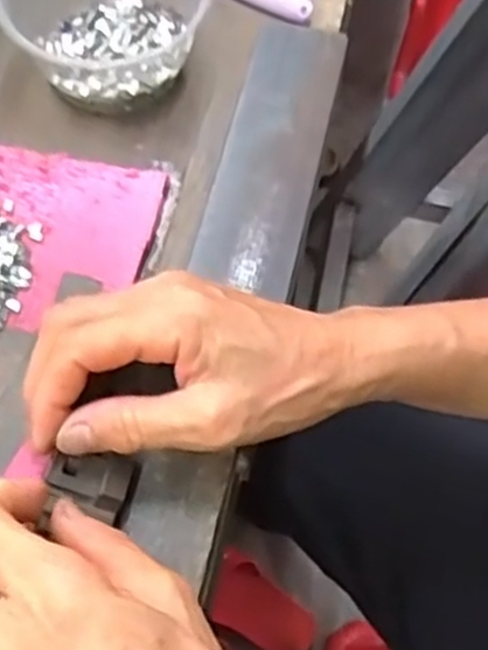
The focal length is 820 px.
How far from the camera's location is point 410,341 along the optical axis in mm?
324

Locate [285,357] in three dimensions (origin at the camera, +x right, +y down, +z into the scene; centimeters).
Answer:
(1.5, 1.2, 30.7)

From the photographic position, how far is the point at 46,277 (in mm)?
376

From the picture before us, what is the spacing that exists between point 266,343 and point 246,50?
0.734 ft

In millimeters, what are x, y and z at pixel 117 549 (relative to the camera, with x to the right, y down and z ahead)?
(-45, 80, 288)

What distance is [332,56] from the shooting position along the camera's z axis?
1.470 ft

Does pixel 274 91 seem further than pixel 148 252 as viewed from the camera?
Yes

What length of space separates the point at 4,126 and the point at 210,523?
0.242m

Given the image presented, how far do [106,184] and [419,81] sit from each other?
55.1cm

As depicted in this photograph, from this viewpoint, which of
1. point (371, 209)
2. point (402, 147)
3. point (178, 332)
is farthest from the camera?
point (371, 209)

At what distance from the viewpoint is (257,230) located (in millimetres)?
398

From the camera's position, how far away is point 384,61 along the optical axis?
1442mm

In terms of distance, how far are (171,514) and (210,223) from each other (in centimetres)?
14.2

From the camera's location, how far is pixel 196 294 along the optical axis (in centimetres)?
30.1

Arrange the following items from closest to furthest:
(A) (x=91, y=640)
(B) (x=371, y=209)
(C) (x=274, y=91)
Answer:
(A) (x=91, y=640) < (C) (x=274, y=91) < (B) (x=371, y=209)

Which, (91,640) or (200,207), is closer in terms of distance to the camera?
(91,640)

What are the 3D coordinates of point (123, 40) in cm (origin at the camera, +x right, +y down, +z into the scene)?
(-6.5, -15.3, 44.6)

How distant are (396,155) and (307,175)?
0.585 meters

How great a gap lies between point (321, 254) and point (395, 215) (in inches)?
5.66

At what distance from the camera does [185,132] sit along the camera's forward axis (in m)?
0.438

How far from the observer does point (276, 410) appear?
0.307m

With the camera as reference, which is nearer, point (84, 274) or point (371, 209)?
point (84, 274)

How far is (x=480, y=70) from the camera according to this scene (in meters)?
0.809
